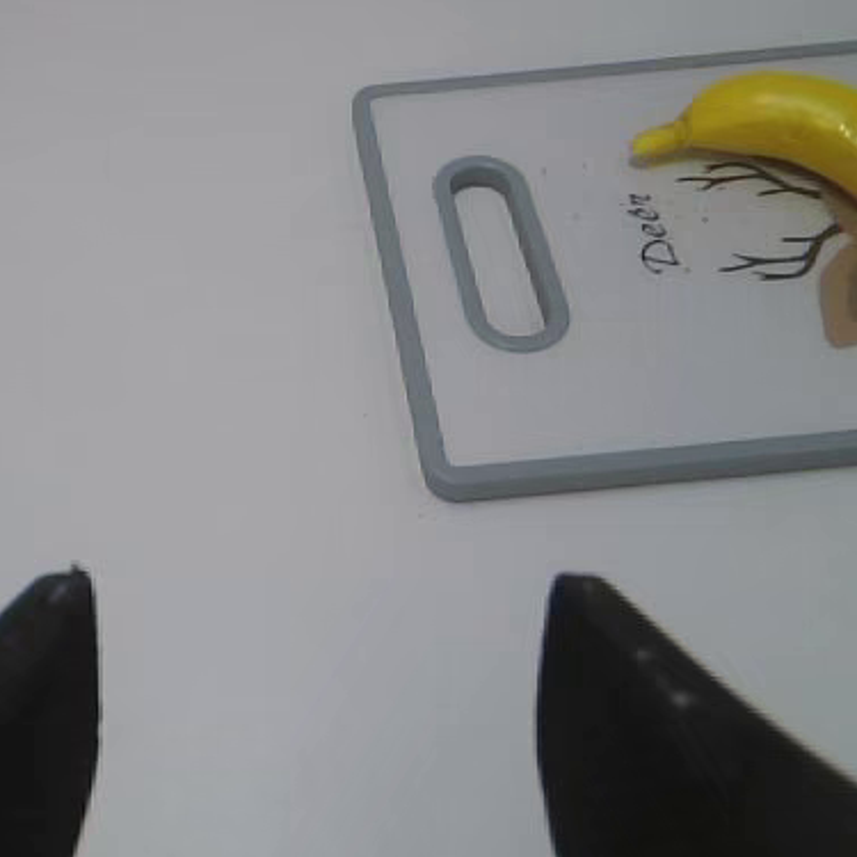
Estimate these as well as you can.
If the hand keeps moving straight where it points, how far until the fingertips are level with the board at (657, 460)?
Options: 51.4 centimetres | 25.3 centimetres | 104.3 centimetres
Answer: 25.3 centimetres
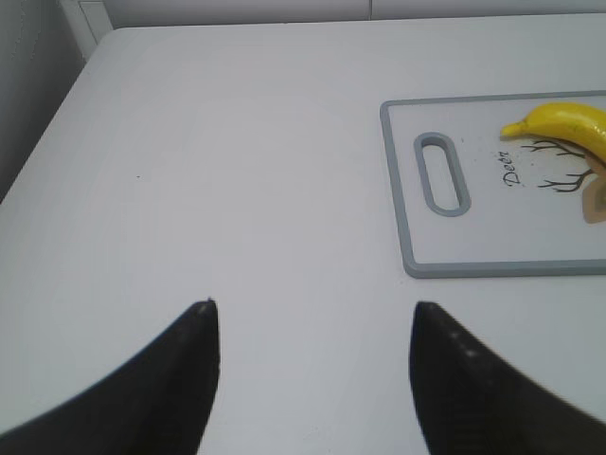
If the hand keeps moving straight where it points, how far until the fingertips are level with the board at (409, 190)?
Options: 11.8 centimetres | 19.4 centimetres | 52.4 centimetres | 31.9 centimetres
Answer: 31.9 centimetres
